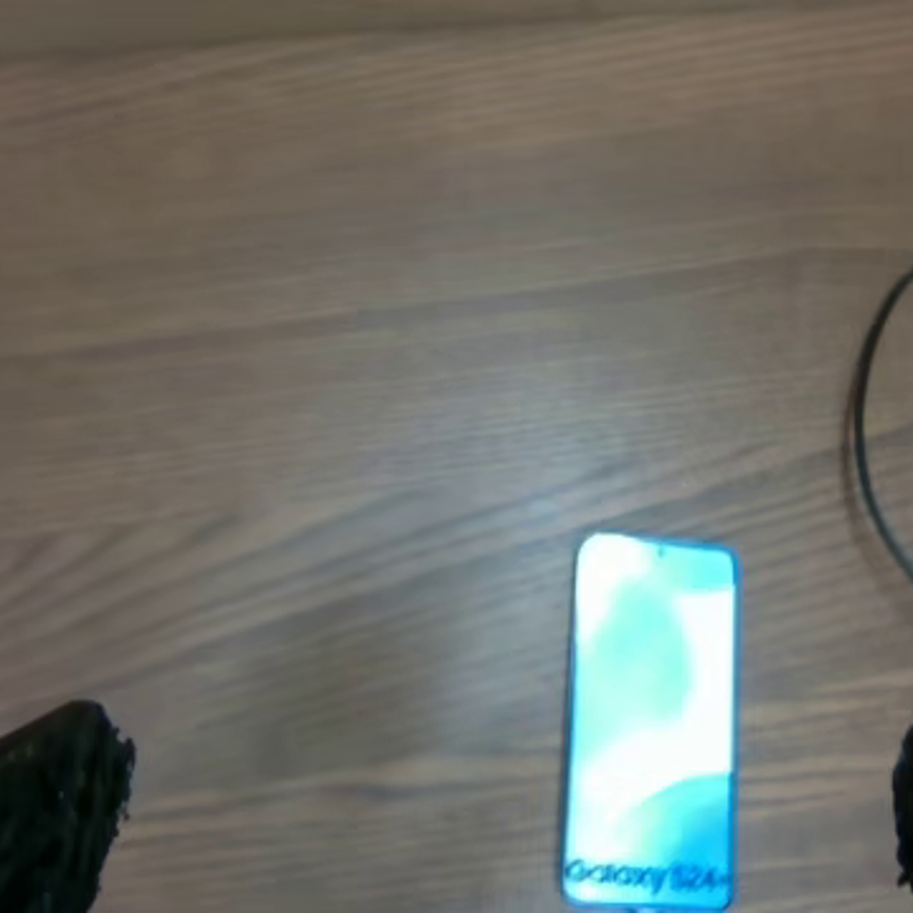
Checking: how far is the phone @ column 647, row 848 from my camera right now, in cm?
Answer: 35.4
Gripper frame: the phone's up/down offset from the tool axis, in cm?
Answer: 23.5 down
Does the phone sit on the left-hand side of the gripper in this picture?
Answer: No
